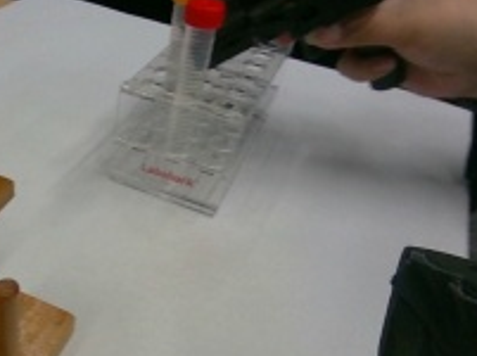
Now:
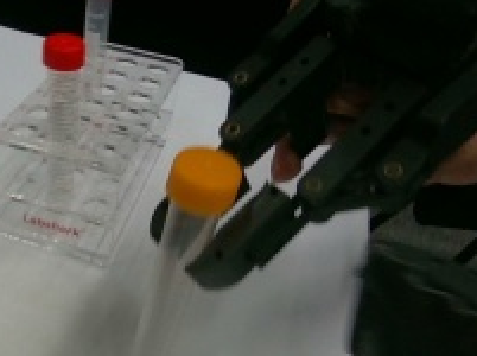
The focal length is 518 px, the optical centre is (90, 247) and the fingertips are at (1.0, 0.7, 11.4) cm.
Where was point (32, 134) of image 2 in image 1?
[159, 89]
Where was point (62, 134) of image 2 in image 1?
[188, 90]
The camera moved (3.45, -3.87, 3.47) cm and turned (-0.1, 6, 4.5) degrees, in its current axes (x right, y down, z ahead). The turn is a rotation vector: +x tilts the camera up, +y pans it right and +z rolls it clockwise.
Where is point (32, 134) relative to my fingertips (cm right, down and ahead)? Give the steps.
Same point in image 1: (159, 89)
Lens distortion: small
Without the rotation = (159, 89) rotated by (0.1, -6, -4.5) degrees = (92, 86)
Parallax in x = 92 - 32 = 60 px
Pixels from centre = 92 - 90 = 2 px
Depth = (focal length * move right - pixels from centre * move ahead) / parallax = (518 * 3.45 - 2 * 3.47) / 60 = (1787.1 - 6.94) / 60 = 1780.16 / 60 = 29.7 cm
Right of the camera = (x - centre x) * depth / focal length = (32 - 90) * 29.7 / 518 = -3.3 cm
Down from the camera = (y - centre y) * depth / focal length = (134 - 247) * 29.7 / 518 = -6.5 cm
From the fingertips = (right, down, depth) - fingertips = (-3.3, -6.5, 29.7) - (1.0, 0.7, 11.4) = (-4.3, -7.2, 18.3) cm
Would the fingertips close on that exact spot? no
